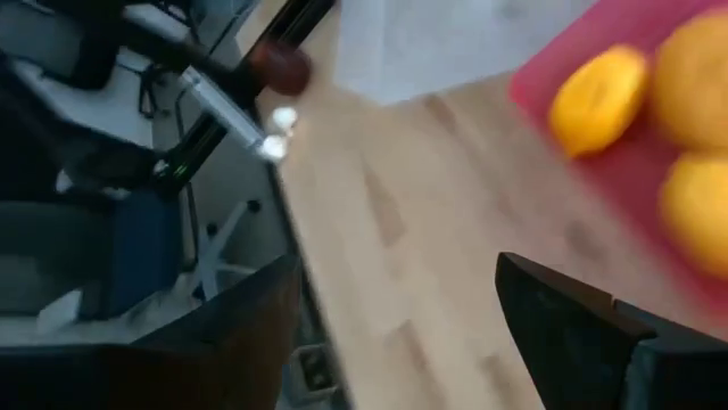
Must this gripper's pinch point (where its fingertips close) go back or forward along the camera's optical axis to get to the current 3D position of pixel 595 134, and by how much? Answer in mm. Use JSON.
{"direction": "forward", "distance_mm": 131}

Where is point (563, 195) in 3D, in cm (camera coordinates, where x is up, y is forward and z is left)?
(0.8, 27.8, -14.5)

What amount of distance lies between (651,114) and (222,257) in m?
2.049

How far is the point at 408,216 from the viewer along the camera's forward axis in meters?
0.360

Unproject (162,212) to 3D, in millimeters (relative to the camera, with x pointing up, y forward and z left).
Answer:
(-26, 1601, 913)

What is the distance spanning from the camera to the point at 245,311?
70mm

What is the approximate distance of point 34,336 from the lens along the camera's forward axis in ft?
4.503

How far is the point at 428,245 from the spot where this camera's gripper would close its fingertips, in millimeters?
235

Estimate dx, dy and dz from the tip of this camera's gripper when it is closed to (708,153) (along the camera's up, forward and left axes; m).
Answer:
(0.048, 0.091, -0.174)

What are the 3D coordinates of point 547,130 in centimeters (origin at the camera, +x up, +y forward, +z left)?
(5.5, 26.7, -12.8)

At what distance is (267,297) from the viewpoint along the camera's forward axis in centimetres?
7.9

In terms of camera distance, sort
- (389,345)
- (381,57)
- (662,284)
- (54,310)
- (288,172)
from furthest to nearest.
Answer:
1. (54,310)
2. (288,172)
3. (381,57)
4. (389,345)
5. (662,284)

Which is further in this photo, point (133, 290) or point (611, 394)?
point (133, 290)

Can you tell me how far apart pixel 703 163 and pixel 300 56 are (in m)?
0.442

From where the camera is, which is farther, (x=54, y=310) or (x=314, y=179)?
(x=54, y=310)

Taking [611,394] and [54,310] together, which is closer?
[611,394]

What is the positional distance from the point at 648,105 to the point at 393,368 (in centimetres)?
28.6

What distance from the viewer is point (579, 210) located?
0.880 ft

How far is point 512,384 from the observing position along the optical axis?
269 mm

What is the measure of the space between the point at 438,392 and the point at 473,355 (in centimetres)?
4.4

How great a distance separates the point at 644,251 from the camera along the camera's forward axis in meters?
0.239

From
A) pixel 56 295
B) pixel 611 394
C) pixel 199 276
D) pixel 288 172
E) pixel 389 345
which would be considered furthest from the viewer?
pixel 199 276

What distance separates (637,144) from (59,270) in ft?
6.904

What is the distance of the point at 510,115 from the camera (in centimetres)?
31.9

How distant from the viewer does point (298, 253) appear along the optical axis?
1.467 ft

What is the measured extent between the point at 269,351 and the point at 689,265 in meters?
0.258

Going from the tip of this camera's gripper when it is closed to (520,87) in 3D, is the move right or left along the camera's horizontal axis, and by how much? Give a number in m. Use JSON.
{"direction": "right", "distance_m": 0.091}
